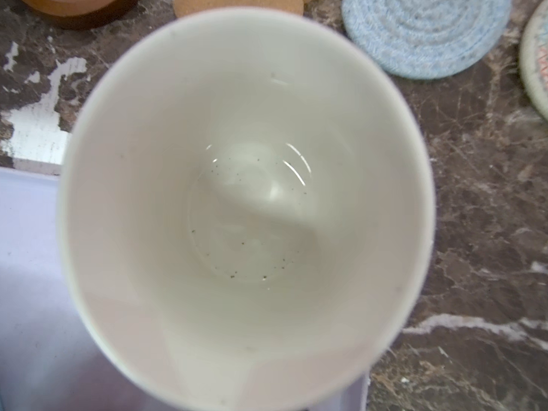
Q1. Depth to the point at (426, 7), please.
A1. Depth: 18.2 centimeters.

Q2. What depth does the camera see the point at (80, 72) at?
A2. 16.6 centimeters from the camera.

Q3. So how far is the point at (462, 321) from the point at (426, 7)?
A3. Around 19.1 centimeters.

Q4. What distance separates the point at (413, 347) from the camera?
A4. Approximately 16.6 centimeters.

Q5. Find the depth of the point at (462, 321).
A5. Depth: 17.0 centimeters.

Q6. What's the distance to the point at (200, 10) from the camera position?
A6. It's roughly 17.0 centimeters from the lens.

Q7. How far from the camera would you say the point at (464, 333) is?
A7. I'd say 17.0 centimeters.

